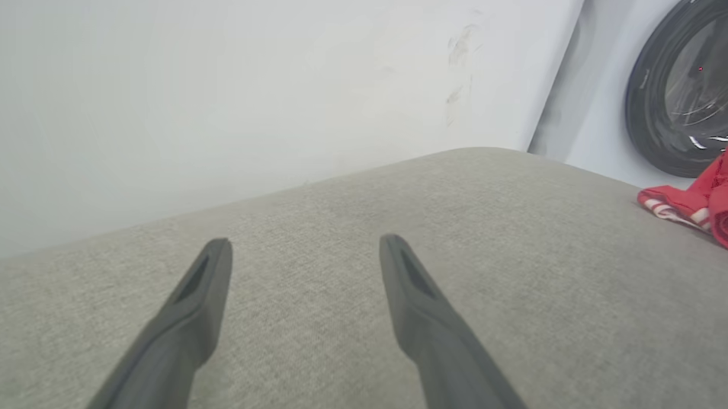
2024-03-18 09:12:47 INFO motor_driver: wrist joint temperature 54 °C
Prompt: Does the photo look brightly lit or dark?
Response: Brightly lit

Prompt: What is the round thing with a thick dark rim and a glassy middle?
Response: Looks like a washing machine door

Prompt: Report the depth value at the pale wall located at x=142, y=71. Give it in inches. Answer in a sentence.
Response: The pale wall located at x=142, y=71 sits about 13 inches away.

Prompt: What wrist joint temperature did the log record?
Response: 54 °C

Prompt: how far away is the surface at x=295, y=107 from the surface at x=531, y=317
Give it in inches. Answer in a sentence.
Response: It's about 15 inches.

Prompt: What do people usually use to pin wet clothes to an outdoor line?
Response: Clothes pegs

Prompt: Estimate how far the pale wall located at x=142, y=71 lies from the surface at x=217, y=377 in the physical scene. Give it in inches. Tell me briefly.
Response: Just about 12 inches.

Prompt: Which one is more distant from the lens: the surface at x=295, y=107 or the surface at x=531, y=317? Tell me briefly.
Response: The surface at x=295, y=107, by depth.

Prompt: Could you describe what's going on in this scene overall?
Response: Two dark gripper fingers reach out over a plain grey surface with a pale wall behind it. On the right there is a red cloth with white stripes, and beyond it a white front with a round, dark-rimmed door that looks like a washing machine's.

